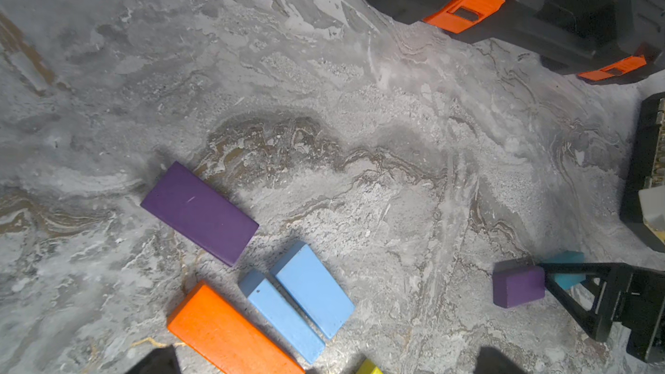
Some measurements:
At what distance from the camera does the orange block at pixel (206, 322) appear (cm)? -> 18.0 cm
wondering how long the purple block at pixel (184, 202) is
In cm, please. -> 5.9 cm
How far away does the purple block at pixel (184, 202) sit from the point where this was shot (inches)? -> 6.9 in
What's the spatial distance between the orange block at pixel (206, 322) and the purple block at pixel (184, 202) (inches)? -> 2.6 in
